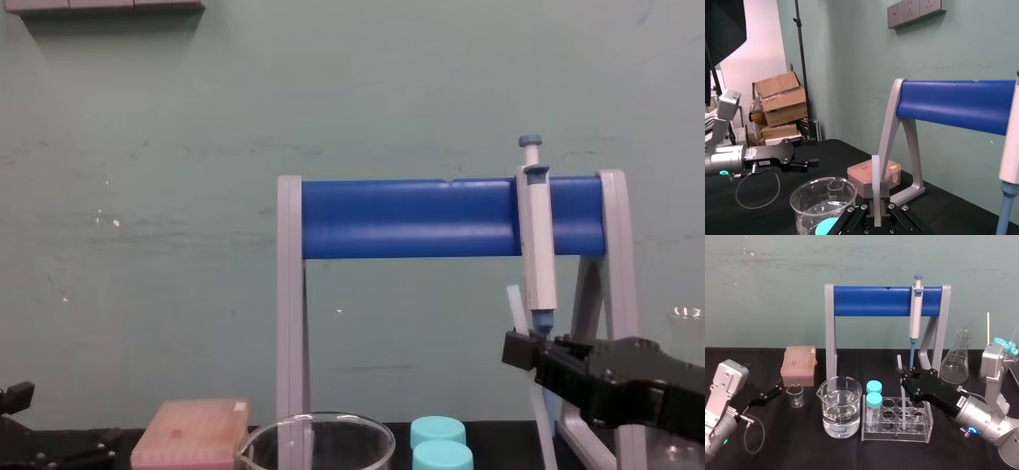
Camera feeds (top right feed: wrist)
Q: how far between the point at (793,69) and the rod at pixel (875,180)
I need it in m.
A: 2.372
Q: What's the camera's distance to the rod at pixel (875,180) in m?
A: 0.161
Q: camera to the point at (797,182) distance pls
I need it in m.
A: 0.538
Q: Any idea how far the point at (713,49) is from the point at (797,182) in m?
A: 0.971
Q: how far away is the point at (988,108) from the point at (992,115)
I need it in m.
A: 0.010
